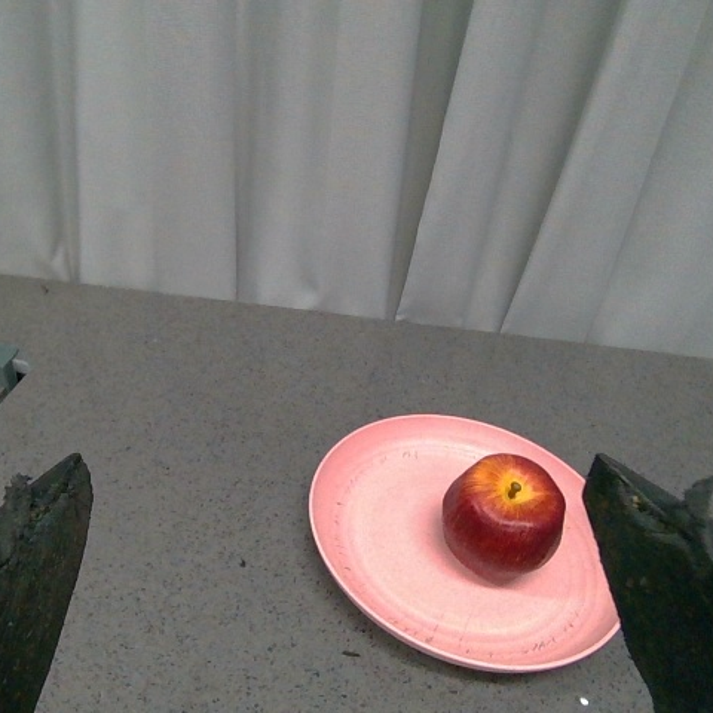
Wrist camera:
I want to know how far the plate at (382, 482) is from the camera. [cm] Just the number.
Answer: 48.5
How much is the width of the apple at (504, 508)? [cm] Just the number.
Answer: 8.3
